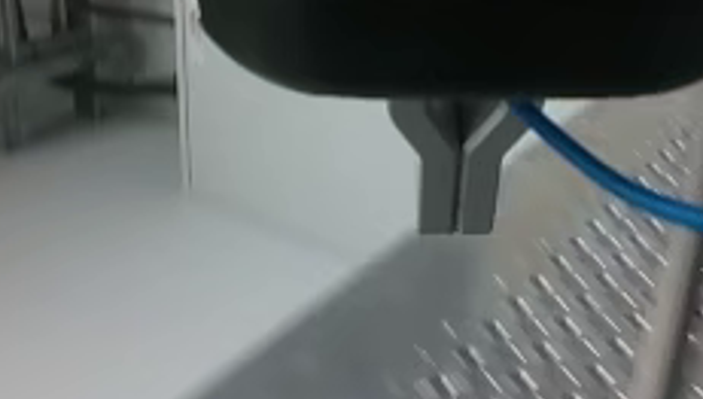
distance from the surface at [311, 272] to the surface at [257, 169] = 0.2 m
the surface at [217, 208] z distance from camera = 1.8 m
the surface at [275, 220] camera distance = 1.7 m
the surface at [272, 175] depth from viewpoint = 1.7 m
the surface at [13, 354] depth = 1.4 m
